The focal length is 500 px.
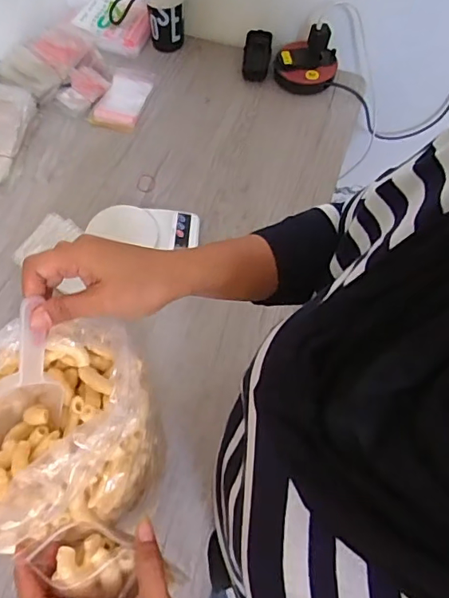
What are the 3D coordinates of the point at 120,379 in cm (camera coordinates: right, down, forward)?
(-8.0, 5.9, 38.0)

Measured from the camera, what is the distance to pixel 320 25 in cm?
89.3

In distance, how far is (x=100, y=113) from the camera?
905mm

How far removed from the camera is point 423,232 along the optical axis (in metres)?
0.281

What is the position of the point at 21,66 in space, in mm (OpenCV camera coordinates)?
(-382, -439, 865)

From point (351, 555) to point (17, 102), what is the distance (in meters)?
0.836

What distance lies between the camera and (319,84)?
0.936 metres

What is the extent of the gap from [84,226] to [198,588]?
52.9 centimetres

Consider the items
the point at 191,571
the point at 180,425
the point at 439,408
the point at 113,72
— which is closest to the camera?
the point at 439,408

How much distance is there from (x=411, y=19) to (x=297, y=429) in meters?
0.900

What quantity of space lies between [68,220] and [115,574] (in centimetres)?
55.6

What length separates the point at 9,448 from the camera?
0.403 m

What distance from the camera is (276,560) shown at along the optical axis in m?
0.295

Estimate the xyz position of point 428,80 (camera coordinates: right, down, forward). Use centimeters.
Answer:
(41.5, -44.9, 101.8)

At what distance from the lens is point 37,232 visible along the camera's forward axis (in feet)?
2.486

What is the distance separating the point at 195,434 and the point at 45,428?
32.3cm

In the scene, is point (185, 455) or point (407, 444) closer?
point (407, 444)

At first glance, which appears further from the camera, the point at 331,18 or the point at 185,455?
the point at 331,18

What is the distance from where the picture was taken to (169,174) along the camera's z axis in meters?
0.877

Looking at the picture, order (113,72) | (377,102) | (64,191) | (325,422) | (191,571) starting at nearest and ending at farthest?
(325,422), (191,571), (64,191), (113,72), (377,102)

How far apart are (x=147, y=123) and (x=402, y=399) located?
2.644 ft

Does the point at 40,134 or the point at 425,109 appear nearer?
the point at 40,134

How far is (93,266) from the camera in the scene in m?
0.357
